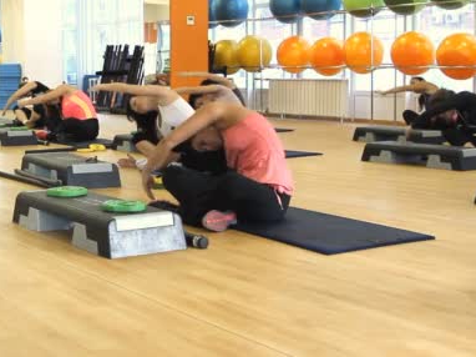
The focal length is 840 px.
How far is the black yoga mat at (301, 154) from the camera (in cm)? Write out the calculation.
Opposite edges: (285, 154), (322, 154)
Physical size ≈ 34.0 cm
Size in the image = 322 − 285 = 37 px
Depth = focal length × physical size / size in the image = 840 × 34.0 / 37 = 771.9 cm
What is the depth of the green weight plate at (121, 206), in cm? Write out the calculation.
Opposite edges: (101, 205), (147, 207)
Physical size ≈ 20.5 cm
Size in the image = √((147 − 101)² + (207 − 205)²) = 46 px
Depth = focal length × physical size / size in the image = 840 × 20.5 / 46 = 374.3 cm
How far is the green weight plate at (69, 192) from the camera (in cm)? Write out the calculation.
Opposite edges: (46, 191), (88, 191)
Physical size ≈ 21.5 cm
Size in the image = 88 − 46 = 42 px
Depth = focal length × physical size / size in the image = 840 × 21.5 / 42 = 430.0 cm
